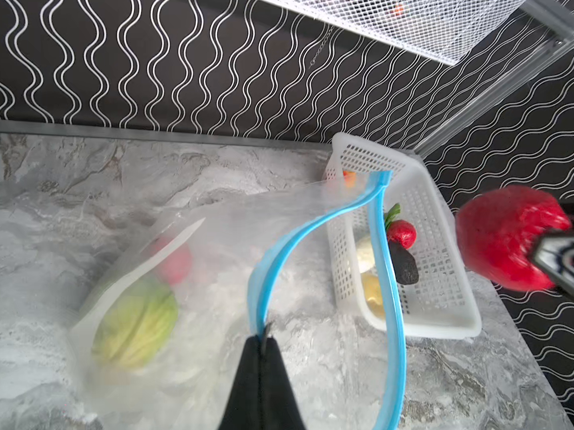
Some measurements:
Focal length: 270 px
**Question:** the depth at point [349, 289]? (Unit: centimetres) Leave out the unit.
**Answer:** 44

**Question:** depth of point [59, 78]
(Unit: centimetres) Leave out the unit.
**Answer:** 35

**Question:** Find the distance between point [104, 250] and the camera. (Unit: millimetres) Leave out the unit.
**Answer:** 352

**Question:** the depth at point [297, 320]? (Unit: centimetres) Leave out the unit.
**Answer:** 45

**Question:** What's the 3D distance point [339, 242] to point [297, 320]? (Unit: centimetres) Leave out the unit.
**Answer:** 14

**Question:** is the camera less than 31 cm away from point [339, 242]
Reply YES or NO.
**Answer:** NO

